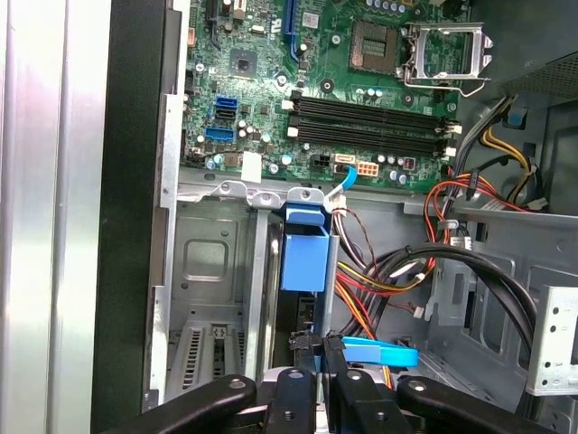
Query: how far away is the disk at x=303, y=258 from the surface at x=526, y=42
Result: 252 mm
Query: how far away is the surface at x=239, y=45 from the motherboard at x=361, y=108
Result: 114 mm
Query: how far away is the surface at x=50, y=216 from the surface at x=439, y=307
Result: 331 mm
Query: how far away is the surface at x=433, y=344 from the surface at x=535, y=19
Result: 281 mm
